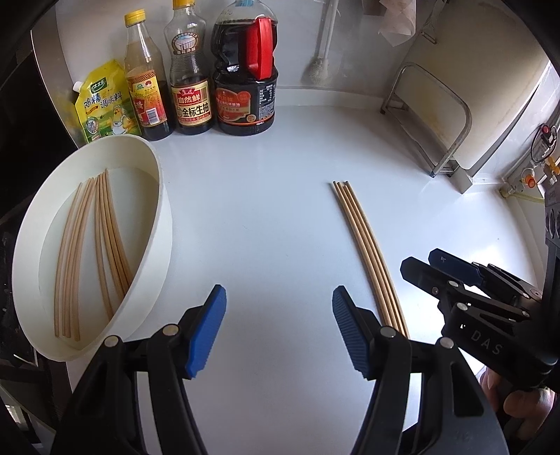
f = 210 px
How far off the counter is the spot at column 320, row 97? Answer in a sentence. It's 0.023 meters up.
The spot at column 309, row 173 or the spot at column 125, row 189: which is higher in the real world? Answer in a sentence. It's the spot at column 125, row 189.
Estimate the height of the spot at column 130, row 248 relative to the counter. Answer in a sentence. Its height is 0.024 meters.
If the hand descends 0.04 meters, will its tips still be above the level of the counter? Yes
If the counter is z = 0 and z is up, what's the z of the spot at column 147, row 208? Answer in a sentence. Its height is 0.024 meters.
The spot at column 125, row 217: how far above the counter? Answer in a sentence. Its height is 0.024 meters.
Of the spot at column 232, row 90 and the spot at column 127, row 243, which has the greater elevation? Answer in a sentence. It's the spot at column 232, row 90.
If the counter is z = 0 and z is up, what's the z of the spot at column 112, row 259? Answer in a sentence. Its height is 0.028 meters.
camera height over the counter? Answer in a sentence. It's 0.224 meters up.
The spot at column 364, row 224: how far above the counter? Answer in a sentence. It's 0.000 meters up.
